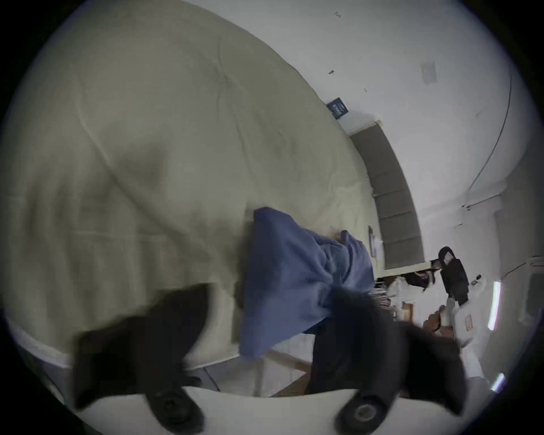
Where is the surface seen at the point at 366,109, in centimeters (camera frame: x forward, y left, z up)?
(97.0, -76.8, 88.8)

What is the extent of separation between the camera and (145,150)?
0.107m

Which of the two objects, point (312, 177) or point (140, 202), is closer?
point (140, 202)

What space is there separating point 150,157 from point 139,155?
1.1cm

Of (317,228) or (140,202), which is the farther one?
(317,228)

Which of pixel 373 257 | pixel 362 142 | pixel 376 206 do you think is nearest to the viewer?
pixel 373 257

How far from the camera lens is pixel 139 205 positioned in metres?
0.099

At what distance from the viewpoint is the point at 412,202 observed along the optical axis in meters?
0.762

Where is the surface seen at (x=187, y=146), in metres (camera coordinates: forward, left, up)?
(0.141, 0.087, 0.074)

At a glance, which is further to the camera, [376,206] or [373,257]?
[376,206]

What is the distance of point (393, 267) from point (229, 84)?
1.117 meters

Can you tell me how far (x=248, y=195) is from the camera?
0.623ft

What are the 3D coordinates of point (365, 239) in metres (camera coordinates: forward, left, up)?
(0.629, -0.411, -0.094)

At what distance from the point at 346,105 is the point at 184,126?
4.354 ft

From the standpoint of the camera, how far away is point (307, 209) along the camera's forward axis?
0.946ft

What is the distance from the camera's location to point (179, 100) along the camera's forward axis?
0.136m

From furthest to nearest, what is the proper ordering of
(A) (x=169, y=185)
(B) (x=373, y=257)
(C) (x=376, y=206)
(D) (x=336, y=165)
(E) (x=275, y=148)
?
(C) (x=376, y=206)
(B) (x=373, y=257)
(D) (x=336, y=165)
(E) (x=275, y=148)
(A) (x=169, y=185)

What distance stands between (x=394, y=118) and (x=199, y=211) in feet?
5.530

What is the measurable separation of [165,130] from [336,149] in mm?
638

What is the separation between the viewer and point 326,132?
564 millimetres

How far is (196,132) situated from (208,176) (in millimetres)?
57

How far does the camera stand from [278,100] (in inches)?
12.65

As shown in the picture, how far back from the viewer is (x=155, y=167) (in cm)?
11.3
